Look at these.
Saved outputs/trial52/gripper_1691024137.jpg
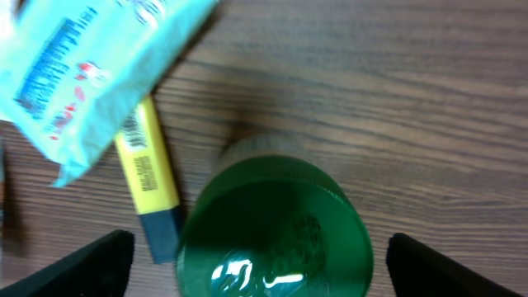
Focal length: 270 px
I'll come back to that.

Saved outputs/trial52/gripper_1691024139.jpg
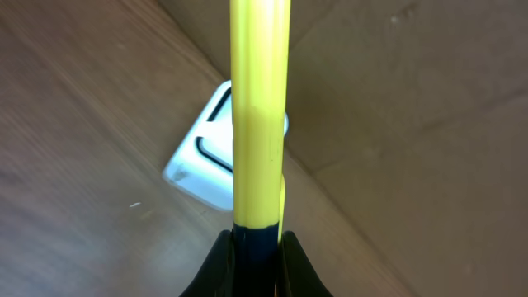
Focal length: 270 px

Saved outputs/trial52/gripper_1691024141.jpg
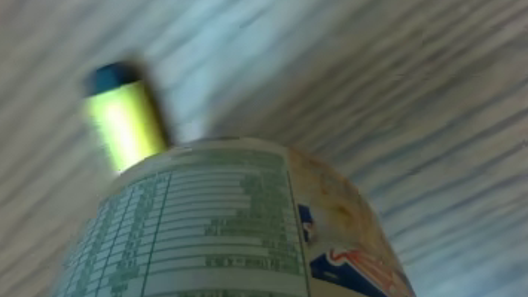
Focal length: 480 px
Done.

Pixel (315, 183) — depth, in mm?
The camera is 85 millimetres from pixel (315, 183).
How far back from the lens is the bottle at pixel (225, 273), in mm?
Around 56 millimetres.
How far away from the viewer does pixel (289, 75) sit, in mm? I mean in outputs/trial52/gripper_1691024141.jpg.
Roughly 175 millimetres from the viewpoint.
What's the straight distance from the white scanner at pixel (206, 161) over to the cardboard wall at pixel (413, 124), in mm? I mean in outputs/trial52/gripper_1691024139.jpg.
approx 203 millimetres
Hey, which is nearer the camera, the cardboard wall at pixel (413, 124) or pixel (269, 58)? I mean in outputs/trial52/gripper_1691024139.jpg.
Pixel (269, 58).
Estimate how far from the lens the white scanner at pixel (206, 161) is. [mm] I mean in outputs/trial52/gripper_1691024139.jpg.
I'd say 267 millimetres.
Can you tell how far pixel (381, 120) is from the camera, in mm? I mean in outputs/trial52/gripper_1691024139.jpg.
It's 274 millimetres away.
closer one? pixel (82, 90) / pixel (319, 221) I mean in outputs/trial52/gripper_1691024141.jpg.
pixel (319, 221)
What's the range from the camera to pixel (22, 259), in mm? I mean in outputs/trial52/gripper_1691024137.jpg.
It's 178 millimetres away.
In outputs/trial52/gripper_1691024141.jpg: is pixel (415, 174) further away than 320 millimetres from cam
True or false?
false
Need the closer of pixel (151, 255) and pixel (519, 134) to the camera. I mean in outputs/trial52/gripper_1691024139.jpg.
It looks like pixel (519, 134) is nearer.
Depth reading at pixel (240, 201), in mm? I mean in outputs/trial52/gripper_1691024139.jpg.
About 74 millimetres from the camera.
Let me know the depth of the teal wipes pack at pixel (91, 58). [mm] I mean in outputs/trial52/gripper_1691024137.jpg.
It's about 121 millimetres away.
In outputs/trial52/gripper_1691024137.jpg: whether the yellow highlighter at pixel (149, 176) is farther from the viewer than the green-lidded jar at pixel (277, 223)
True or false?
true
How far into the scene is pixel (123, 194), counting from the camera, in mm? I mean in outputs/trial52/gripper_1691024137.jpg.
Depth: 170 millimetres.
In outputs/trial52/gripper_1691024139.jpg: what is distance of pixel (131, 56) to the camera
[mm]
Around 336 millimetres.
